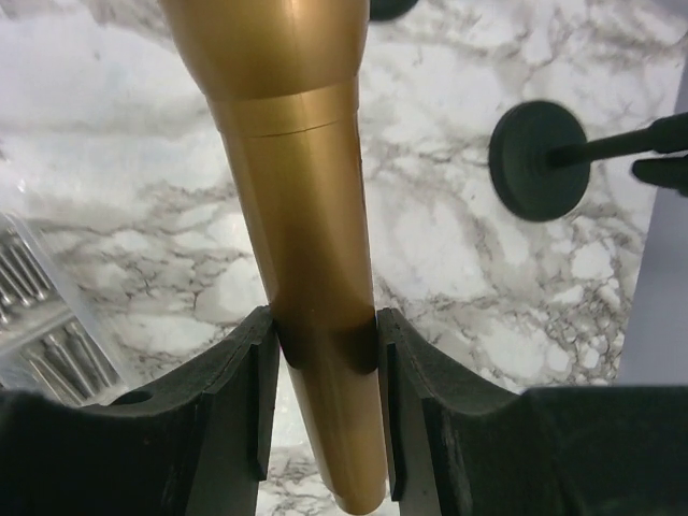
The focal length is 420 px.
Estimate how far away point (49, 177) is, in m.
0.256
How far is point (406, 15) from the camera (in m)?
0.336
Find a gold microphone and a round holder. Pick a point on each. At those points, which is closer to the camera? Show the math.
Gold microphone: at (273, 63), depth ≈ 8.2 cm
Round holder: at (539, 192), depth ≈ 37.5 cm
Depths: 8.2 < 37.5
Answer: gold microphone
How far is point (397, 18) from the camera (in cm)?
33.2
